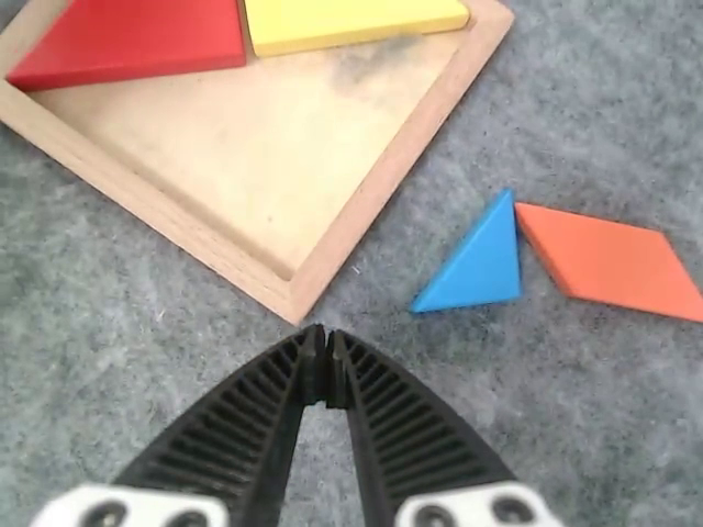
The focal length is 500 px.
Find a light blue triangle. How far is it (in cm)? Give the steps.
Pixel: (477, 264)
Edge pixels: (456, 247), (519, 296)
Size in the image = √((519 - 456)² + (296 - 247)²) = 80 px
Real size ≈ 2.5 cm
Depth = focal length × real size / size in the image = 500 × 2.5 / 80 = 15.6 cm
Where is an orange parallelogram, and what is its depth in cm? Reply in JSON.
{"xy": [610, 264], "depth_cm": 15.7}
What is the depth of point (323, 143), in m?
0.161
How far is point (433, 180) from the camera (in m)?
0.164
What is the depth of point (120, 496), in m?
0.073
